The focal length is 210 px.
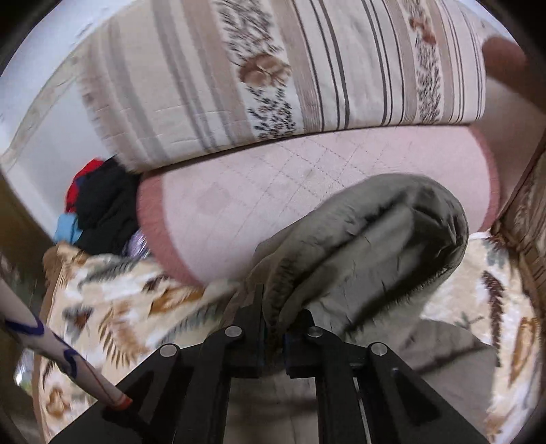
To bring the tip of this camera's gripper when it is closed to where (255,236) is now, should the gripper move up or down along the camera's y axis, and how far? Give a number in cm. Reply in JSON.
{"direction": "up", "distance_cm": 3.5}

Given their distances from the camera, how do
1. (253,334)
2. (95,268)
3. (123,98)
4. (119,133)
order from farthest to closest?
(95,268)
(119,133)
(123,98)
(253,334)

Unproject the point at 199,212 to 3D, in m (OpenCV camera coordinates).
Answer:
(-0.105, -0.036, 0.302)

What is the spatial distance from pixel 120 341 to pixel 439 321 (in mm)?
566

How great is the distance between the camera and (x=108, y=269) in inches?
14.57

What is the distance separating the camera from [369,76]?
0.204 meters

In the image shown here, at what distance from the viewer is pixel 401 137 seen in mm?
262

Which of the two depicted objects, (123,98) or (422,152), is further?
(422,152)

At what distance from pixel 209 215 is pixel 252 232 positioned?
0.230 ft

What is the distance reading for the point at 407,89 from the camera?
21.1 cm

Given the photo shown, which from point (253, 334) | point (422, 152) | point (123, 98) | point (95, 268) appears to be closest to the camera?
point (253, 334)

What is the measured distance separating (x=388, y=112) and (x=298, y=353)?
336 millimetres

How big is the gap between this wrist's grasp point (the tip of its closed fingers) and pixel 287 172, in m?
0.198

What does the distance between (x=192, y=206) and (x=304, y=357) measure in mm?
283

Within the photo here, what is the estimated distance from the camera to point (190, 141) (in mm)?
255

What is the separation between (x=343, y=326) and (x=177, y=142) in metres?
0.289

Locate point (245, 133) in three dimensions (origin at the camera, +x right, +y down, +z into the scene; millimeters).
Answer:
(-32, -137, 257)

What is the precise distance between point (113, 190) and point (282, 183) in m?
0.403

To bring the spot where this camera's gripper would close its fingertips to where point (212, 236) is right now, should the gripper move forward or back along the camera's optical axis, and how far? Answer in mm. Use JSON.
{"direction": "forward", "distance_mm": 183}

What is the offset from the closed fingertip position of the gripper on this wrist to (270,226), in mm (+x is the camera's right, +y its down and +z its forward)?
(-1, -50, 170)

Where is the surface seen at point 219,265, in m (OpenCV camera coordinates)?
(-0.084, 0.049, 0.341)

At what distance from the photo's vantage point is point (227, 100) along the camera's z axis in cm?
22.3

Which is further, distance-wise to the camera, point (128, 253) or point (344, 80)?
point (128, 253)

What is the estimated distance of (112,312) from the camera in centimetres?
33.3

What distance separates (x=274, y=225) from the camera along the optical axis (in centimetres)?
29.8

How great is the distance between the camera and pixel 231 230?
12.03 inches
